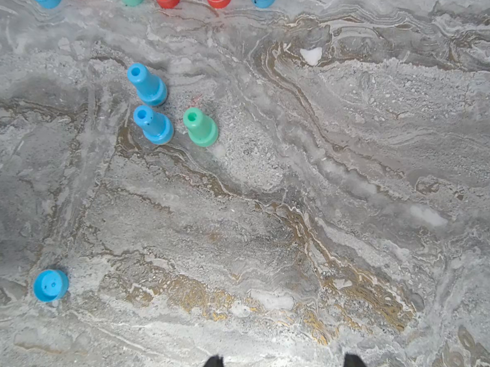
Q: In which direction, left or right, would the blue cap at 49,286 need to slide to be horizontally centred in this wrist-camera image?
A: right
Q: I'm curious, is the blue cap at 49,286 wider than 20 mm?
A: yes
